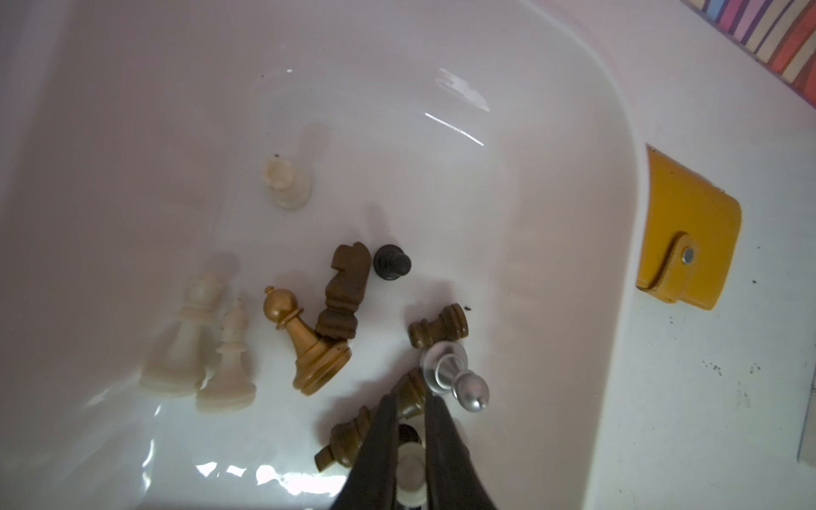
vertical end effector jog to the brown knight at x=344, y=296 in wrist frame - 0.02 m up.
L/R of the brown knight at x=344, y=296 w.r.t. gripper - Left.
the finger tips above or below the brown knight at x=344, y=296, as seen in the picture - Below.
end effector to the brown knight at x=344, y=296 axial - 0.04 m.
